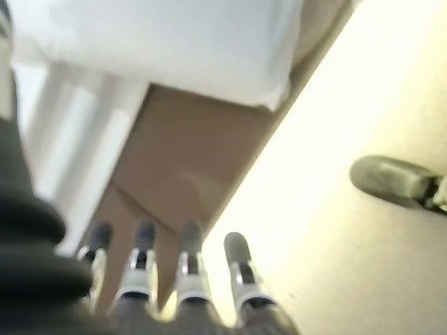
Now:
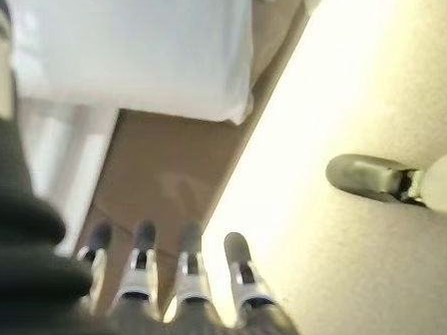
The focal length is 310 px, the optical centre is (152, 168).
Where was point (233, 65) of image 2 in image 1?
[277, 48]
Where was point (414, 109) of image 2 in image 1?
out of view
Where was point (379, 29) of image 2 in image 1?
[424, 29]
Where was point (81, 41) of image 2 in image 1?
[122, 8]
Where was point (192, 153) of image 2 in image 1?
[216, 139]
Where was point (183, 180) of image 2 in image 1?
[204, 166]
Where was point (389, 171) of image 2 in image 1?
[416, 177]
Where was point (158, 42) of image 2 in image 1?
[202, 16]
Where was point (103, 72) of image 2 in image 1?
[141, 43]
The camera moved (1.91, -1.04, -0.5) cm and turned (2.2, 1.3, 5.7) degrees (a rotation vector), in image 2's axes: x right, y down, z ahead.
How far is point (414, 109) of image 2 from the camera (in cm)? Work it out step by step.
Match in image 1: out of view, so can't triangulate
Depth by eye ≈ 48.9 cm
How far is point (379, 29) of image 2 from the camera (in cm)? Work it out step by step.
Match in image 1: (424, 29)
Lens distortion: too large to triangulate
Depth by eye ≈ 51.4 cm
